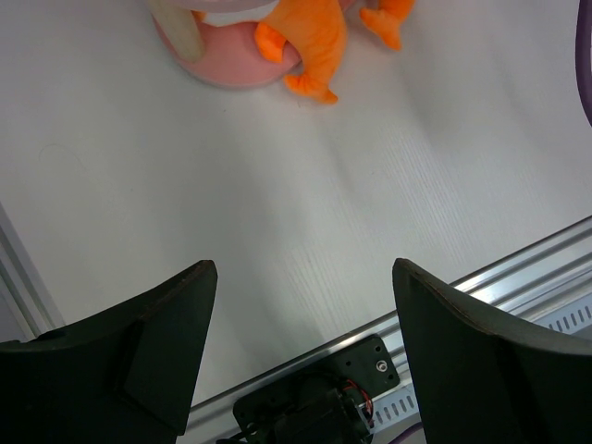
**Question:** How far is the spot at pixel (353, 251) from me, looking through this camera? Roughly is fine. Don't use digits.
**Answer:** forty-four centimetres

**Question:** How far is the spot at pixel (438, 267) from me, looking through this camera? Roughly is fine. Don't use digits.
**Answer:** forty-five centimetres

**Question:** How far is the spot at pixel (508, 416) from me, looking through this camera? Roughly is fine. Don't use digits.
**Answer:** seven centimetres

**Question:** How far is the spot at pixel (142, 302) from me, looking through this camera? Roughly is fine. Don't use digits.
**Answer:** ten centimetres

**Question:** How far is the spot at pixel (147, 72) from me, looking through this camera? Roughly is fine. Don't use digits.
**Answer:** forty centimetres

